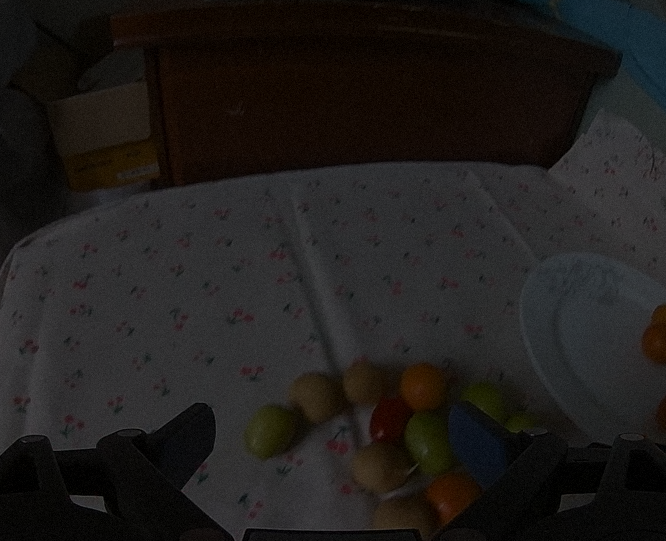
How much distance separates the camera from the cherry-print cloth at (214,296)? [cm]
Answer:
approximately 30.7 cm
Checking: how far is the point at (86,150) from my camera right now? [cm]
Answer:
approximately 46.4 cm
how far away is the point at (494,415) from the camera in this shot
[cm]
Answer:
approximately 23.1 cm
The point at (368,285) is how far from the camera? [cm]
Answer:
approximately 32.6 cm
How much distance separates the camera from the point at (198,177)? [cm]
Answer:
approximately 40.2 cm
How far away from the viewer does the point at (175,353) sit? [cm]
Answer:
approximately 26.9 cm
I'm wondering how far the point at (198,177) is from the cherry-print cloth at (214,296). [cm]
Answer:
approximately 14.9 cm
